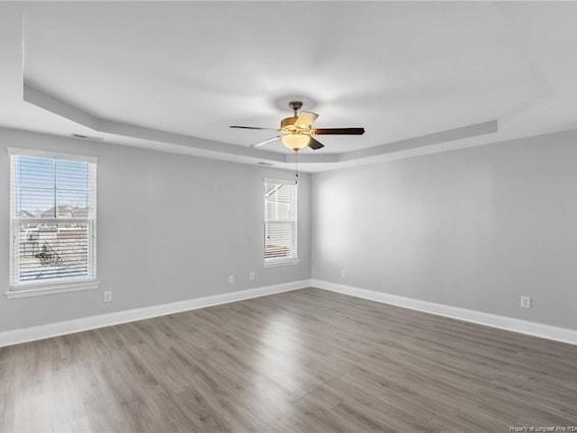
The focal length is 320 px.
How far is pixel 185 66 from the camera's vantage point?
2448 mm

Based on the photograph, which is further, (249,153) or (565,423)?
(249,153)

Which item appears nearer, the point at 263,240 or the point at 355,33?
the point at 355,33

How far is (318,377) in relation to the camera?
280 centimetres

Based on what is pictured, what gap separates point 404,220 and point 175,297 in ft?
12.5

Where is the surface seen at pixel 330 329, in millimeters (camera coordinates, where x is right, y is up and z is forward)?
(544, -1454, 4065)

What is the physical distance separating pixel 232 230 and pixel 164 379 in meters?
2.99

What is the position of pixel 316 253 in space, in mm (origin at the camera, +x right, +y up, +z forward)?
(597, -788, 6717)

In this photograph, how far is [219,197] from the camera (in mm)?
5364

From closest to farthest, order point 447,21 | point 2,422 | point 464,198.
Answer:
point 447,21 < point 2,422 < point 464,198

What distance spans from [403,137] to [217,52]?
3.14 metres

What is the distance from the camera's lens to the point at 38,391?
259 cm

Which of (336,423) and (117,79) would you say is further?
(117,79)

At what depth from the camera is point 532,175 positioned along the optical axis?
12.7ft

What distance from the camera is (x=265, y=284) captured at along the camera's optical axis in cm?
599

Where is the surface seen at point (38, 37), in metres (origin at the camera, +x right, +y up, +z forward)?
(-1.59, 1.14, 2.05)

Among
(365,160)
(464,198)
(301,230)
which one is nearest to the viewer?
(464,198)

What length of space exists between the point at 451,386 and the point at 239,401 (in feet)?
5.68

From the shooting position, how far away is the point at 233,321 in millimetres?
4376

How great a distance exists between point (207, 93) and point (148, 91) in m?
0.54

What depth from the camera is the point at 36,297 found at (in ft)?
12.4

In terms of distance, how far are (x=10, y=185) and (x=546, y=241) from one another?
6.24 metres

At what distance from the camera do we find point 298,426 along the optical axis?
6.98ft
